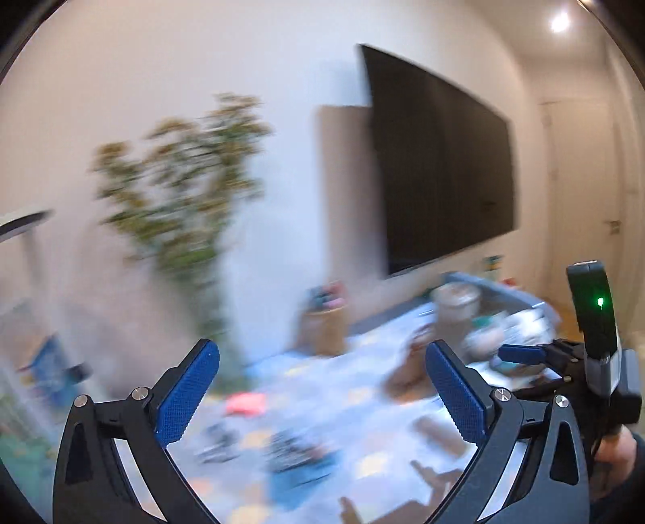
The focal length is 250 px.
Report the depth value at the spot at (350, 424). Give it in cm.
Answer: 34.7cm
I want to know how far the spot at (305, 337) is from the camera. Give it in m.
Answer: 0.592m
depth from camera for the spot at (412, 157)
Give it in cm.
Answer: 50.3cm
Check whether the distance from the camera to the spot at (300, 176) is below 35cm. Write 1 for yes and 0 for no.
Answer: 0
